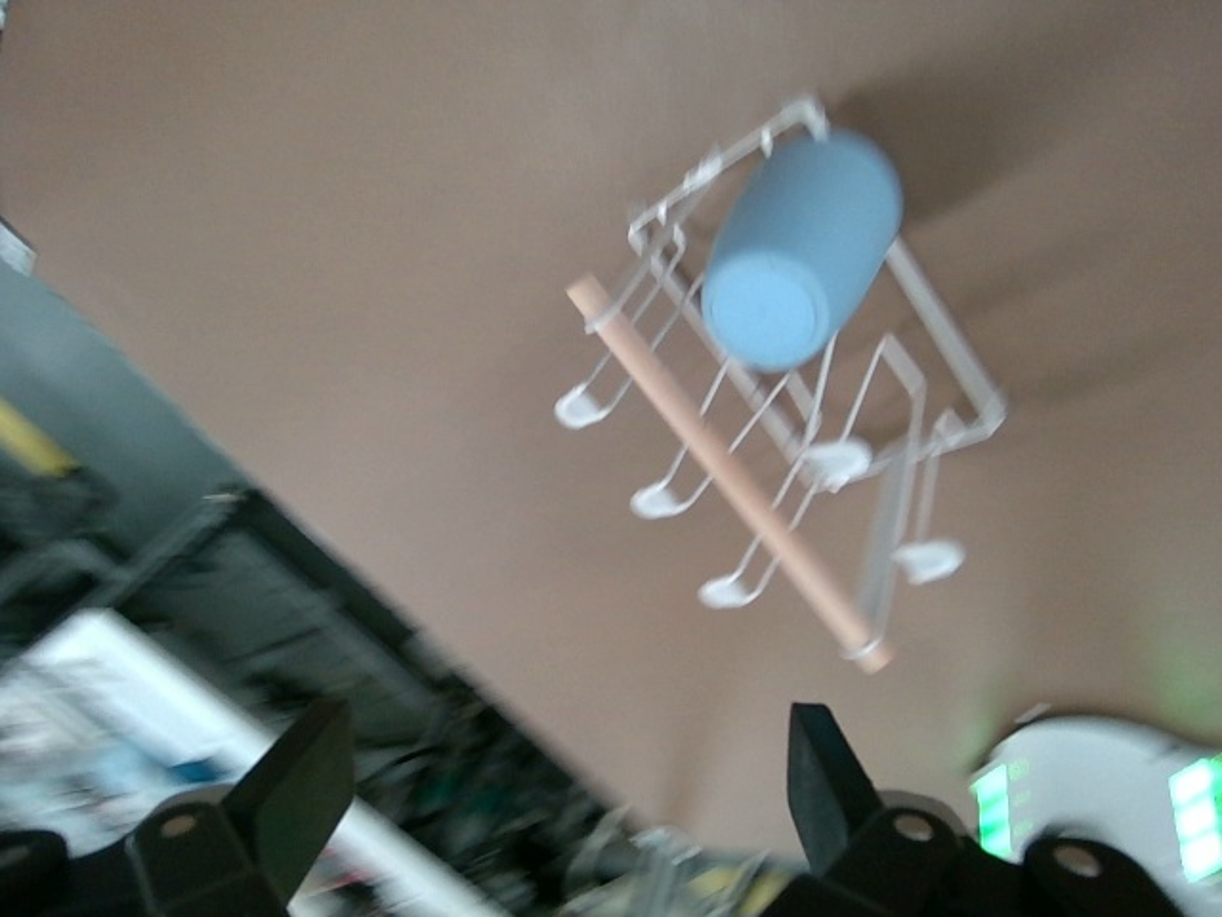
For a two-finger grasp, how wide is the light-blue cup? The estimated width of the light-blue cup is 0.066 m.
